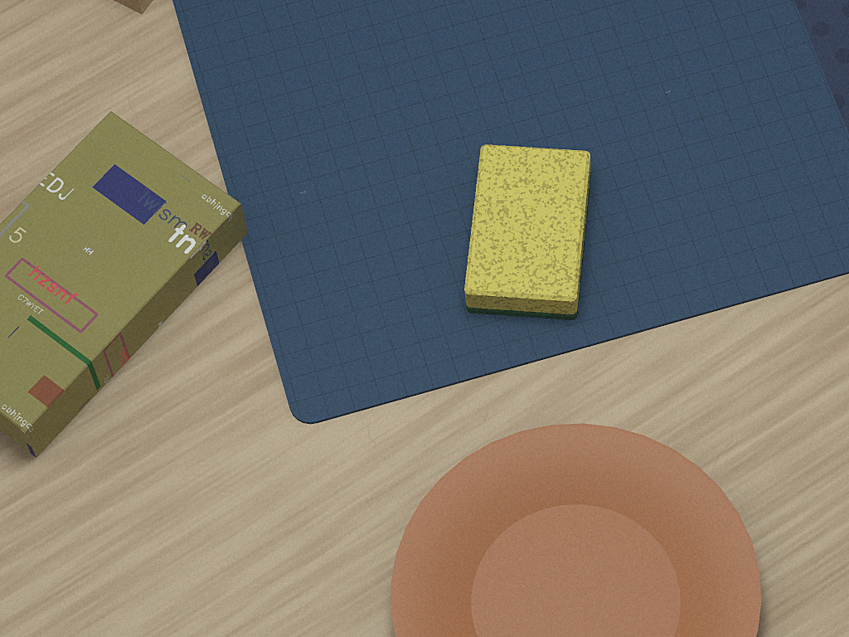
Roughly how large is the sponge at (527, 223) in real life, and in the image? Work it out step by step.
Real size ≈ 9.9 cm
Endpoints: (519, 316), (535, 148)
Size in pixels = sqrt((535 - 519)^2 + (316 - 148)^2) = 169 px
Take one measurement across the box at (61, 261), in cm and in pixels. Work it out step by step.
Real size ≈ 10.5 cm
Endpoints: (11, 214), (145, 340)
Size in pixels = sqrt((145 - 11)^2 + (340 - 214)^2) = 184 px
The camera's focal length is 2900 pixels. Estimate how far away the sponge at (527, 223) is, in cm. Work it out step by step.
Distance = focal length * real size / size in pixels = 2900 * 9.9 / 169 = 169.9 cm
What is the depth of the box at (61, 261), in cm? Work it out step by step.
Distance = focal length * real size / size in pixels = 2900 * 10.5 / 184 = 165.5 cm
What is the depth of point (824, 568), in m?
1.55
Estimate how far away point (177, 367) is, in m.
1.63
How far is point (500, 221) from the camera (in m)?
1.63
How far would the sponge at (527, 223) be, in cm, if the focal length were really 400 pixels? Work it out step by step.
Distance = focal length * real size / size in pixels = 400 * 9.9 / 169 = 23.4 cm
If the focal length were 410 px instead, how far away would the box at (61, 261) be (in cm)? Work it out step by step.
Distance = focal length * real size / size in pixels = 410 * 10.5 / 184 = 23.4 cm
